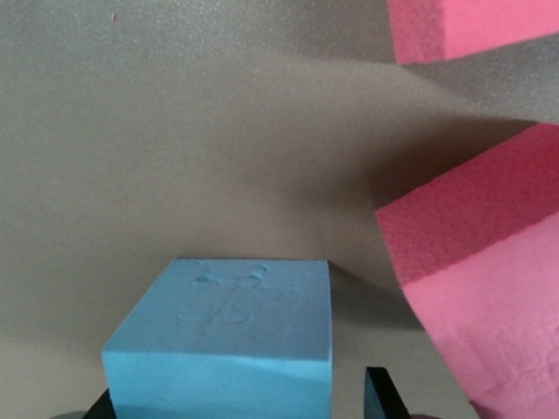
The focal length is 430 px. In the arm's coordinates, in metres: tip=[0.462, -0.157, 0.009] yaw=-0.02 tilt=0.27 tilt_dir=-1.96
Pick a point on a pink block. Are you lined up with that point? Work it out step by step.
Pink block: pixel (510, 249)
Spot straight below the gripper: (255, 395)
Error right in the picture ≈ 0.066 m
Error up in the picture ≈ 0.077 m
Picture right, in the arm's axes = (cos(yaw), sin(yaw)) = (cos(-0.02), sin(-0.02)) = (1.000, -0.020)
Picture up, in the arm's axes = (-sin(yaw), cos(yaw)) = (0.020, 1.000)
Move = error right · picture right + error up · picture up = 0.066 · (1.000, -0.020) + 0.077 · (0.020, 1.000) = (0.068, 0.076) m
New position = tip + move = (0.462, -0.157) + (0.068, 0.076) = (0.530, -0.081) m
Distance to move = √(0.068² + 0.076²) = 0.102 m
Lined up (within 0.02 m)? 0.102 ≥ 0.02, so no
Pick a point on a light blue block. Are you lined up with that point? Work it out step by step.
Light blue block: pixel (219, 362)
Spot straight below the gripper: (255, 395)
Error right in the picture ≈ -0.001 m
Error up in the picture ≈ 0.045 m
Picture right, in the arm's axes = (cos(yaw), sin(yaw)) = (cos(-0.02), sin(-0.02)) = (1.000, -0.020)
Picture up, in the arm's axes = (-sin(yaw), cos(yaw)) = (0.020, 1.000)
Move = error right · picture right + error up · picture up = -0.001 · (1.000, -0.020) + 0.045 · (0.020, 1.000) = (0.000, 0.045) m
New position = tip + move = (0.462, -0.157) + (0.000, 0.045) = (0.462, -0.112) m
Distance to move = √(0.000² + 0.045²) = 0.045 m
Lined up (within 0.02 m)? 0.045 ≥ 0.02, so no
